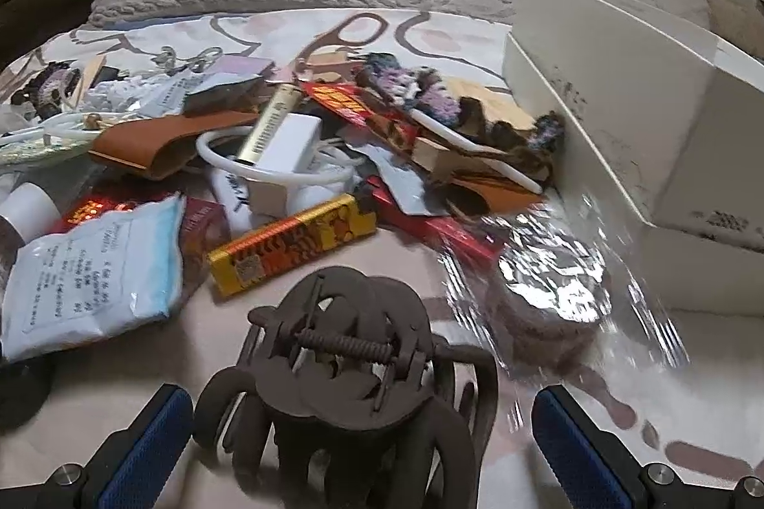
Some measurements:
When the white shoe box at (x=685, y=139) is dragged toward the photo's centre, which side of it leads, left or right?
left
If the wrapped brown tape roll should be pushed away from the yellow bar, do the fingers go on its left or right side in the camera image?
left
If a crop box centered on the yellow bar were slid until it was centered on the wrapped brown tape roll, would it slide right or left?
right
Which image direction, right or left, takes a centred tool away from the white shoe box at (x=685, y=139)?
left
